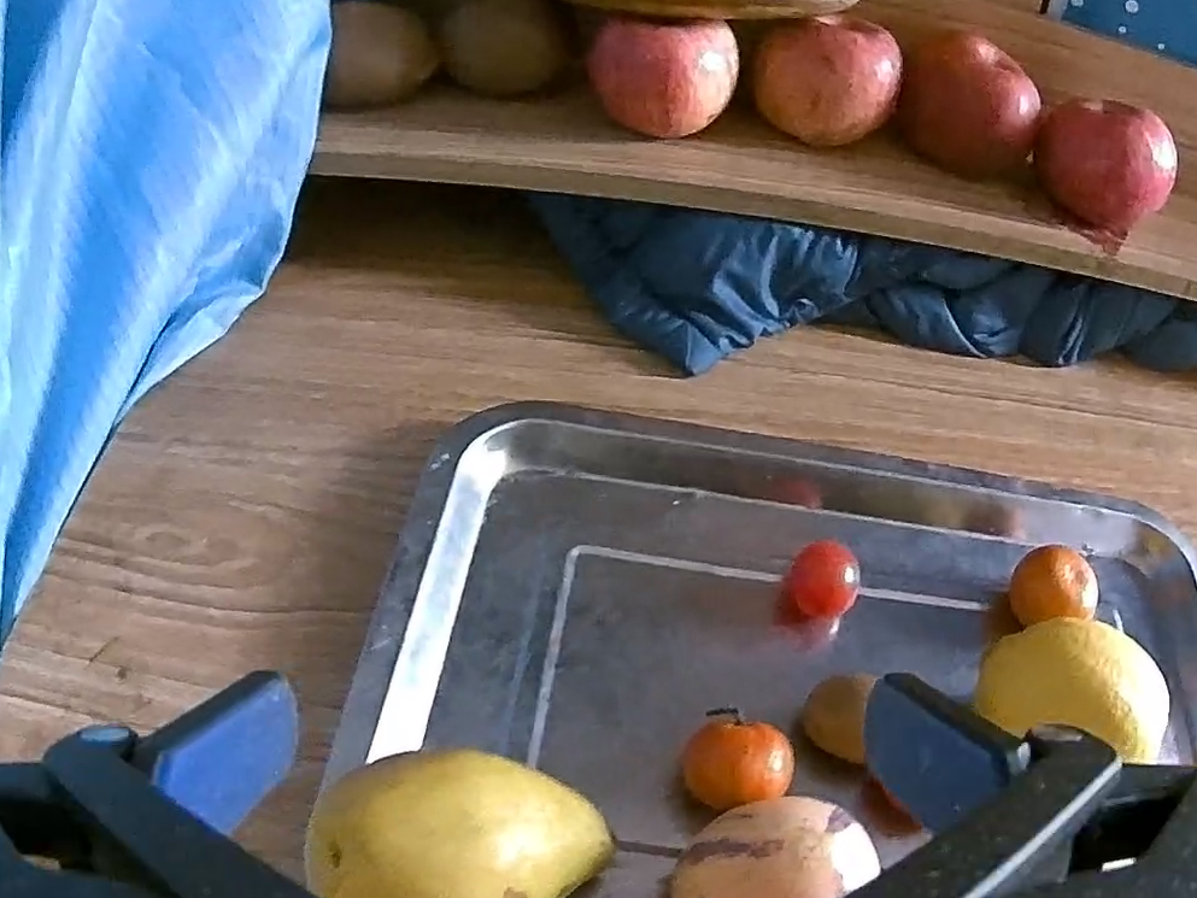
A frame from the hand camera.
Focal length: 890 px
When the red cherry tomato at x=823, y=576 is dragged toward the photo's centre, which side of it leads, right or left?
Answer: left
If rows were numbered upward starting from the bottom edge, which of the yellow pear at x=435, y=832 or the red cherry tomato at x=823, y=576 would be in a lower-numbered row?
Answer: the yellow pear
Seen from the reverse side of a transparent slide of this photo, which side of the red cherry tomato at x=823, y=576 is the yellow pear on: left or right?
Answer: right
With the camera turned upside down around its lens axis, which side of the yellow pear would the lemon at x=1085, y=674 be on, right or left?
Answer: left
